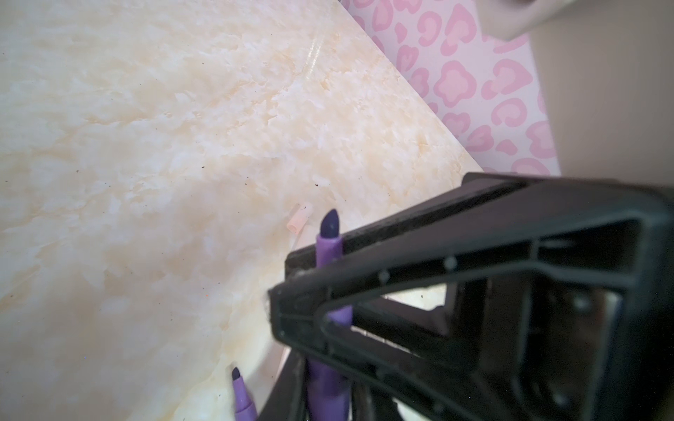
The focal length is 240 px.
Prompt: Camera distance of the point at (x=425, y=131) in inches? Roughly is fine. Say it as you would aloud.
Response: nineteen inches

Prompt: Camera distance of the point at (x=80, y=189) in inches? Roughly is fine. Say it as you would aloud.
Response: eight inches

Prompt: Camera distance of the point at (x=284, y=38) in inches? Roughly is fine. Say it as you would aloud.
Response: sixteen inches

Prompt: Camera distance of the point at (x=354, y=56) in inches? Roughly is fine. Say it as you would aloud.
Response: nineteen inches

